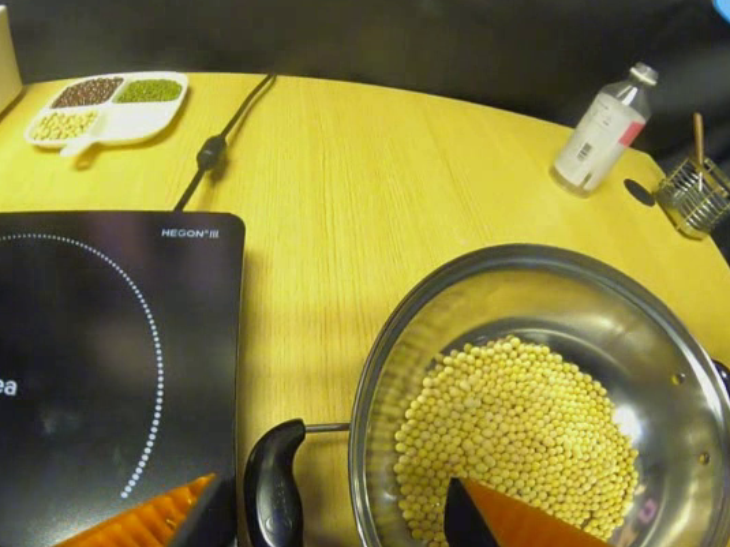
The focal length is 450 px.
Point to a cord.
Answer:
[214,145]

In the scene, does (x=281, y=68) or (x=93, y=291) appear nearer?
(x=93, y=291)

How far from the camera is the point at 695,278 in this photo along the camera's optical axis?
0.409 m

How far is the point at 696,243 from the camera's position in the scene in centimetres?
46.4

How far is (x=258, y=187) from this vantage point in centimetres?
33.7

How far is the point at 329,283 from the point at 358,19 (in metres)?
0.364

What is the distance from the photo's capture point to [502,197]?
40.0 cm

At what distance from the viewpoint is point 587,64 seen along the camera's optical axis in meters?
0.469

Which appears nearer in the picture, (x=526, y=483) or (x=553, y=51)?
(x=526, y=483)

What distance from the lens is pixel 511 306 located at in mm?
256

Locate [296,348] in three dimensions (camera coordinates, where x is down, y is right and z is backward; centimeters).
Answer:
(5.0, -4.0, -25.3)

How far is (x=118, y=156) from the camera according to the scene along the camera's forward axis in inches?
13.00

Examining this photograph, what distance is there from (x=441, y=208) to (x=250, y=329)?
203mm

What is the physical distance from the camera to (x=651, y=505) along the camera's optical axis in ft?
0.653

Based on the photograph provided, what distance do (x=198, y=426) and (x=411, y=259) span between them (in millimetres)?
204

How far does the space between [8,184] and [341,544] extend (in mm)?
406

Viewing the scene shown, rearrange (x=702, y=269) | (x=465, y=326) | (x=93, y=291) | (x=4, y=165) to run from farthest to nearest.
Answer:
(x=702, y=269)
(x=4, y=165)
(x=465, y=326)
(x=93, y=291)

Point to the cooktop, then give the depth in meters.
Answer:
[34,385], 0.152 meters

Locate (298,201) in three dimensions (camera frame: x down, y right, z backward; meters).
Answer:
(-0.065, -0.052, -0.335)
